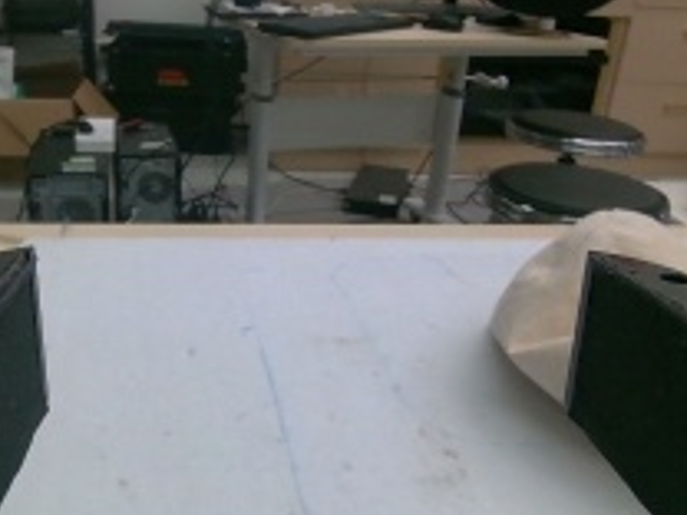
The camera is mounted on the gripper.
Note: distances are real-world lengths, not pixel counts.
range the spot at (x=579, y=255) to the spot at (x=351, y=391) - 108 millimetres.
camera depth of the spot at (x=312, y=453) - 265 millimetres.
estimated depth of the spot at (x=668, y=143) - 2999 millimetres.
the spot at (x=110, y=463) z distance from camera - 245 millimetres.
